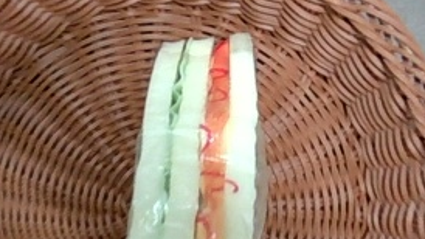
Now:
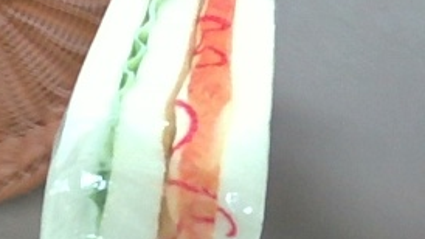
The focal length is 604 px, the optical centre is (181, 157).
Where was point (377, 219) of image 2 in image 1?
out of view
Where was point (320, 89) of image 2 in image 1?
out of view
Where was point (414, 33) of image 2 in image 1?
out of view
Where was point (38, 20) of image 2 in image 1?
out of view
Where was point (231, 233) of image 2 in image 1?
moved
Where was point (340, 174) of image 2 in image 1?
out of view
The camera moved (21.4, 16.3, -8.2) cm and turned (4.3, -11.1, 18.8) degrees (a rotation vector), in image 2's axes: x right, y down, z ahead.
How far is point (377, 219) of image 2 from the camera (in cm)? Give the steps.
Match in image 1: out of view, so can't triangulate
Depth ≈ 37.7 cm
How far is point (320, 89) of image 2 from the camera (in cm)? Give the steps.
Match in image 1: out of view, so can't triangulate
Depth ≈ 37.4 cm
